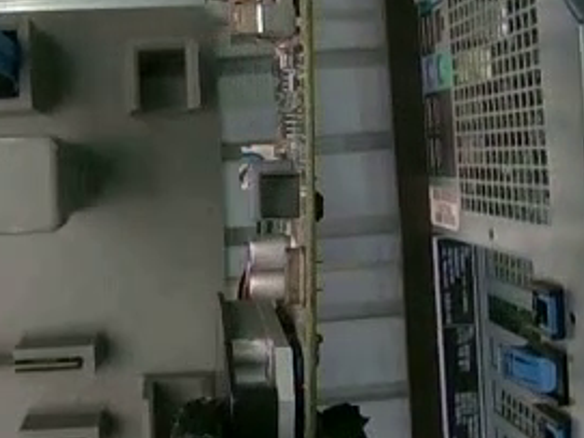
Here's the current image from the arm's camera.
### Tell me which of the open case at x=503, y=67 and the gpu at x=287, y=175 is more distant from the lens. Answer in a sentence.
Out of the open case at x=503, y=67 and the gpu at x=287, y=175, the one further from the camera is the open case.

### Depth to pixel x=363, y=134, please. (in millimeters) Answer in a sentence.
The z-distance from the camera to pixel x=363, y=134 is 403 mm.

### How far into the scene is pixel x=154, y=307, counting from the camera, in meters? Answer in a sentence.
The z-distance from the camera to pixel x=154, y=307 is 0.395 m.

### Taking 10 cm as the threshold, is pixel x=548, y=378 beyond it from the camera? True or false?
true

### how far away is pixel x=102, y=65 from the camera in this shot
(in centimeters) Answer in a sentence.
Pixel x=102, y=65 appears at a camera distance of 38.4 cm.

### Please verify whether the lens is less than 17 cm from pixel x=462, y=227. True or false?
false

